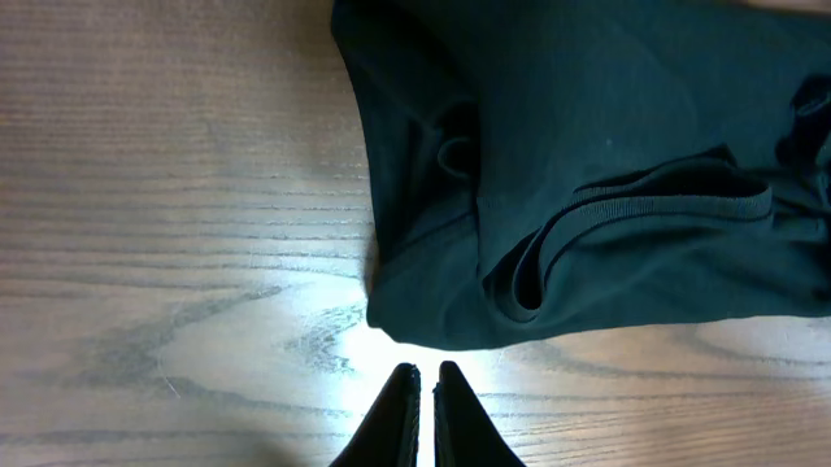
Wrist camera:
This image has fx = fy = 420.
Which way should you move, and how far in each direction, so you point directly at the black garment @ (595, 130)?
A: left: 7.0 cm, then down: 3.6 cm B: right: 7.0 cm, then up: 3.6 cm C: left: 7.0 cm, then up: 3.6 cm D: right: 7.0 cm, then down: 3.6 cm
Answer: B
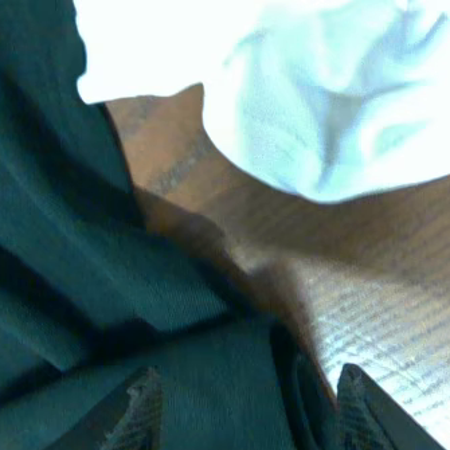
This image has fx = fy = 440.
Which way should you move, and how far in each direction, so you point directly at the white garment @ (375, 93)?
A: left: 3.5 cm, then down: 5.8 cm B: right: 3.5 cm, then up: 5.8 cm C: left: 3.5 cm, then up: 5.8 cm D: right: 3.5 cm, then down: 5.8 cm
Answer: B
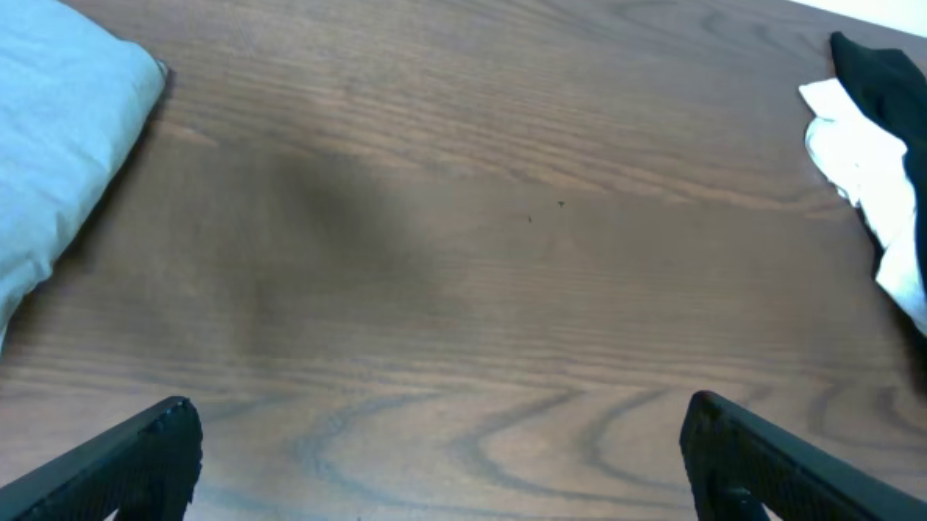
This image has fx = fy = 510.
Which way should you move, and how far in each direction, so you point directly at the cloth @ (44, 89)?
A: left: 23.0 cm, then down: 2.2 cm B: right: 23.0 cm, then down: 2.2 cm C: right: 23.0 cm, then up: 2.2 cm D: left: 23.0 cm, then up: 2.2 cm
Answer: D
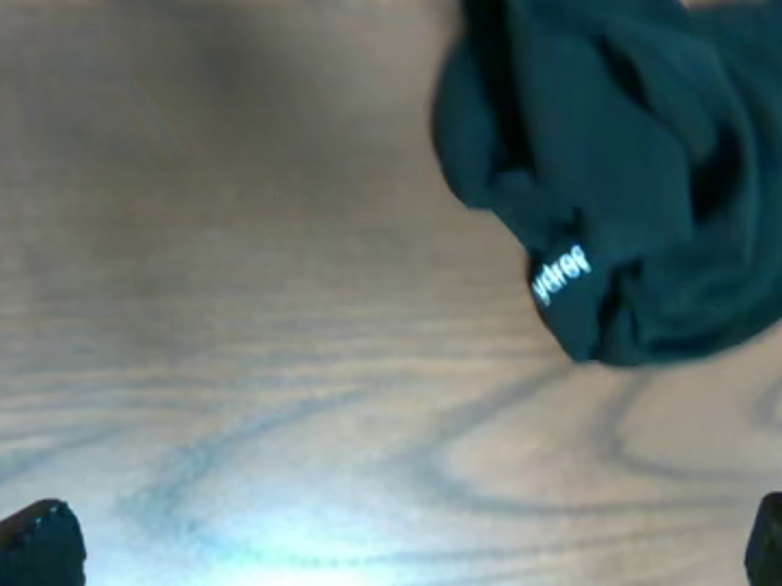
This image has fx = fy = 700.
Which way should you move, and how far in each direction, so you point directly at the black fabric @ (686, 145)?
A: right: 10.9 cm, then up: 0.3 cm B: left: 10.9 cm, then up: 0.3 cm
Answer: A
